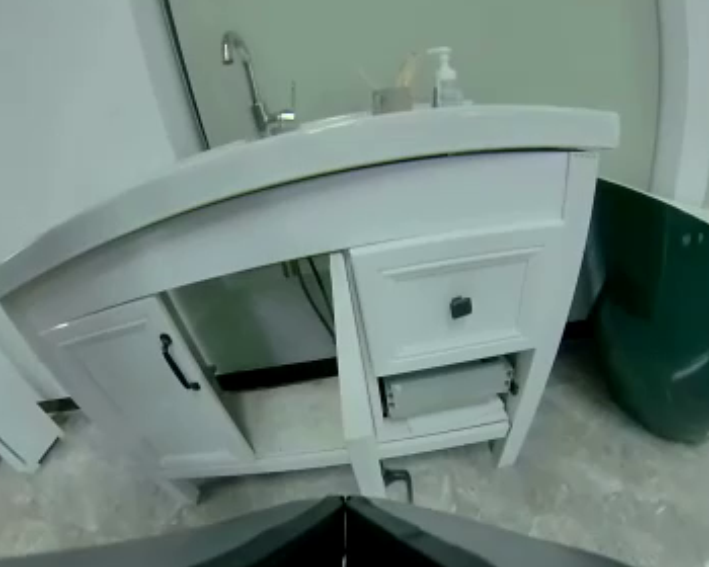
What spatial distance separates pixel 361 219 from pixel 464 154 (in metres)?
0.143

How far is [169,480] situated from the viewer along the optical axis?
626mm

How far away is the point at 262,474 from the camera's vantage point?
30.10 inches

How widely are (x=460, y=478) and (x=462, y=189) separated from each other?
710 mm

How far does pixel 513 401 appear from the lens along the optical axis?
57.8cm

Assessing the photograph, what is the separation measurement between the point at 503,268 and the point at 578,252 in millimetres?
127

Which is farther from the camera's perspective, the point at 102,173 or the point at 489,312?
the point at 102,173

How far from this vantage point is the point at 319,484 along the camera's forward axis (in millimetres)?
717

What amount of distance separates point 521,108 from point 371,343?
36.8 cm

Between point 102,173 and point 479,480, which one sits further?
point 102,173

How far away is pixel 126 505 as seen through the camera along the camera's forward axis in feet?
2.258

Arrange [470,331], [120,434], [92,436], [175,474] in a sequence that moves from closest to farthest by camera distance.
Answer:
[470,331], [120,434], [175,474], [92,436]

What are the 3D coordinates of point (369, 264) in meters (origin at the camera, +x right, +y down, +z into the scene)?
(0.019, -0.025, 0.392)

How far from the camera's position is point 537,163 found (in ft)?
1.153

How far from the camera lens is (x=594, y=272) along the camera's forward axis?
2.646 ft

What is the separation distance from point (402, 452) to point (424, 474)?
0.181m

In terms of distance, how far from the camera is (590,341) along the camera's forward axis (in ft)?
3.331

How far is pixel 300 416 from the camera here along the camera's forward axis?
69.8cm

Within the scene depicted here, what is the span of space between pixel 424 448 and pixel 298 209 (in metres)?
0.563

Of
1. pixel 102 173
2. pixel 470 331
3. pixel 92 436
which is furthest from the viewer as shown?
pixel 92 436

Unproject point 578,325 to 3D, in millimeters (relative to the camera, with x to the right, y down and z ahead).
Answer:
(865, 125, 1024)

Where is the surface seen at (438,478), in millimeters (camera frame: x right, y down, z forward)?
(230, 510, 683)

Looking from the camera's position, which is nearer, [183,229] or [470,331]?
[183,229]
